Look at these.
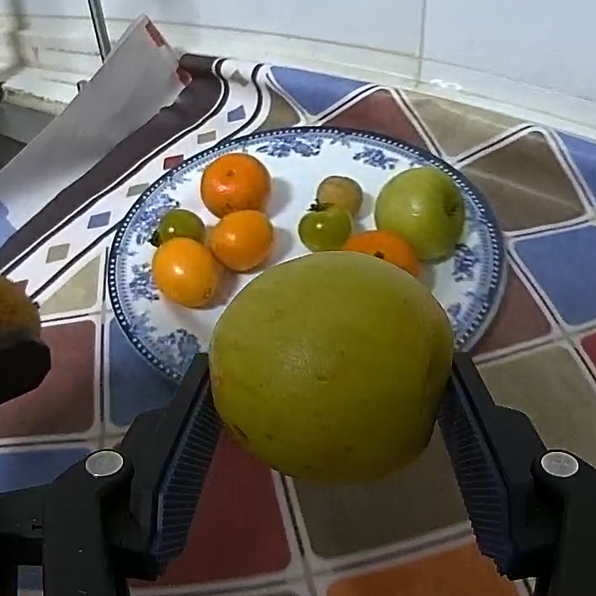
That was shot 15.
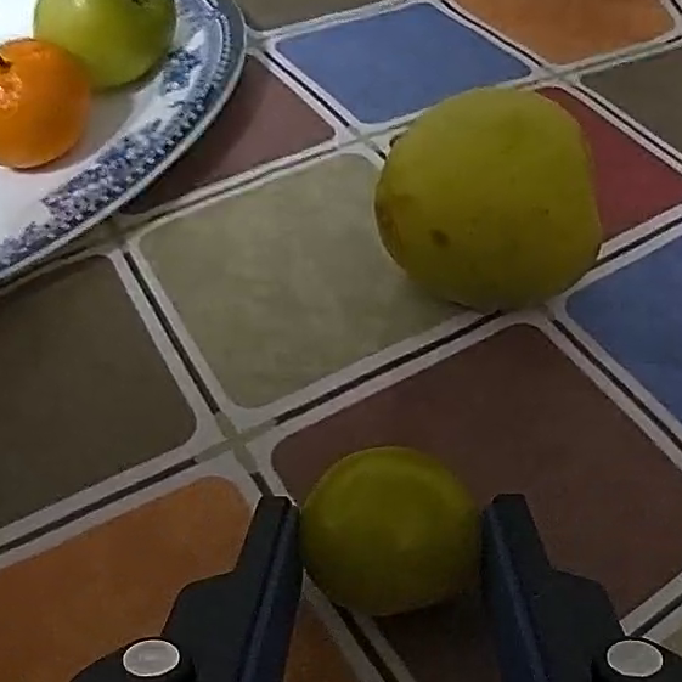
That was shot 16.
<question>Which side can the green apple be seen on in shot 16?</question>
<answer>left</answer>
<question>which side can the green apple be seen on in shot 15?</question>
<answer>right</answer>
